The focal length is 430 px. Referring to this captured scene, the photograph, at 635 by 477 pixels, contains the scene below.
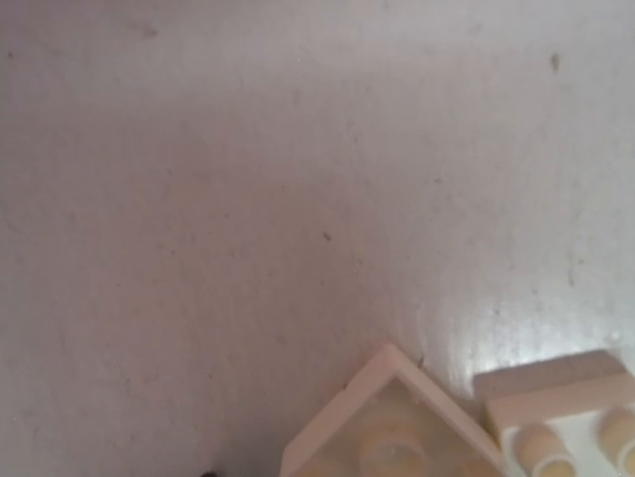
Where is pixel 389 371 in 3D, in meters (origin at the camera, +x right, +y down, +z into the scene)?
(0.014, 0.024, 0.082)

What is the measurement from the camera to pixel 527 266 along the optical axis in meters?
0.083

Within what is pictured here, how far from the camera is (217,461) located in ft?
0.315

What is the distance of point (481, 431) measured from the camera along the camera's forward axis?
8.7 centimetres

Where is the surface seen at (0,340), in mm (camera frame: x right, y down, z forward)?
(-65, 20, 92)

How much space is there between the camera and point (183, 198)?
84mm

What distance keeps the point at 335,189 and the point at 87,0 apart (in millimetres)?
52

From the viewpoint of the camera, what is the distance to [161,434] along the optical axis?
9.5 cm

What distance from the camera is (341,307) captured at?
0.087 m

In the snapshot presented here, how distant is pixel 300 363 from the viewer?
0.296ft

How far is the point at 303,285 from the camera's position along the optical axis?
0.086 m

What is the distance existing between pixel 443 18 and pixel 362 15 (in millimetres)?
14

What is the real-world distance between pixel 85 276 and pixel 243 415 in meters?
0.042

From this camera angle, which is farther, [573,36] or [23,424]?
[23,424]

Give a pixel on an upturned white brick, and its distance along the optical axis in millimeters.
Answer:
(394,461), 83 millimeters

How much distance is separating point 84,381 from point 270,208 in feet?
0.175
